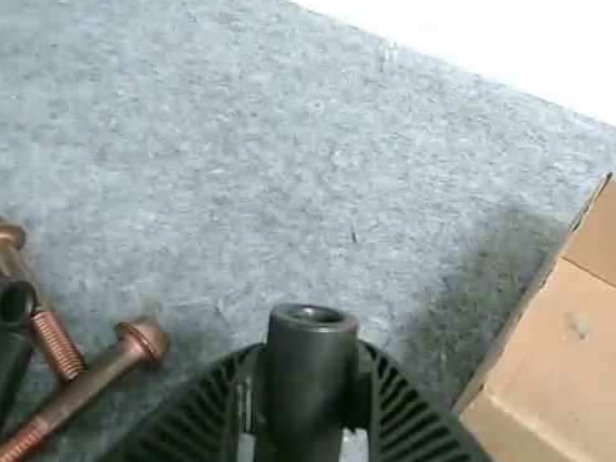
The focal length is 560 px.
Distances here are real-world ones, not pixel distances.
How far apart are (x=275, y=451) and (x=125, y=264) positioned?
0.133m

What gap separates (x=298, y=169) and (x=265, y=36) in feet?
0.450

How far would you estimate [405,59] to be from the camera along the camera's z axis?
0.400 metres

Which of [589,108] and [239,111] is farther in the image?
[589,108]

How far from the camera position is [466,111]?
365 mm

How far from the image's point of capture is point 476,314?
24.3 cm

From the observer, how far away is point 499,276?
0.262m

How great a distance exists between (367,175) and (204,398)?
211mm

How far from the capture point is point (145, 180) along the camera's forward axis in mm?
264

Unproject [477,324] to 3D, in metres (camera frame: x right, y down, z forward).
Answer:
(0.073, 0.040, 0.239)

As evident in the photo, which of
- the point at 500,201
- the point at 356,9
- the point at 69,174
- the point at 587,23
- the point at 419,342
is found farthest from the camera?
the point at 356,9

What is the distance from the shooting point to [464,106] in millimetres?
369

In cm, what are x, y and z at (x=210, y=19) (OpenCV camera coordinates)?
(-6.4, -14.1, 38.5)

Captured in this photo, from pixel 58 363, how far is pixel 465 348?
152 mm

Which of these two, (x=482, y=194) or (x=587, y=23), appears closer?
(x=482, y=194)

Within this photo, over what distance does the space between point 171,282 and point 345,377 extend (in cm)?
12.4

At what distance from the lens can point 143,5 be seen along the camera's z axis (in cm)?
38.0

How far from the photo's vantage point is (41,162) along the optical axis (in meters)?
0.260

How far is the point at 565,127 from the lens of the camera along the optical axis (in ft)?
1.229

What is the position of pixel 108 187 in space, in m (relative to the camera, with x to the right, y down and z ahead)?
(-0.089, -0.019, 0.256)

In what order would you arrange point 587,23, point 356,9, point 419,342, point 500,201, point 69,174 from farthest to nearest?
1. point 356,9
2. point 587,23
3. point 500,201
4. point 69,174
5. point 419,342

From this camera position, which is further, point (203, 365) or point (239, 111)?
point (239, 111)
